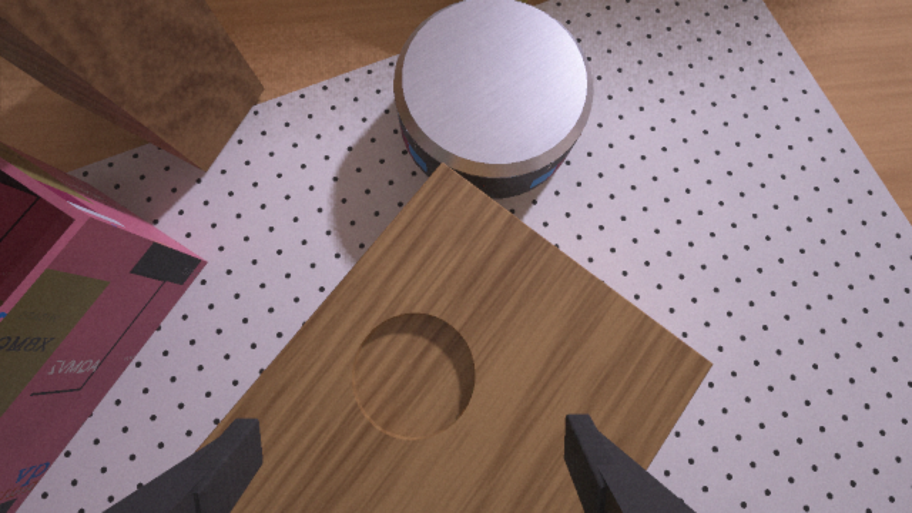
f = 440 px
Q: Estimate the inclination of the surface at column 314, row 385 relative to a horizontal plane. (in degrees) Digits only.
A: 0
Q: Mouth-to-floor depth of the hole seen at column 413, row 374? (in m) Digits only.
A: 0.005
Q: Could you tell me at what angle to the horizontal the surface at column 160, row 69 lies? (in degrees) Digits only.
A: 90
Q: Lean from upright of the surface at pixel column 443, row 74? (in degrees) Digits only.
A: 90
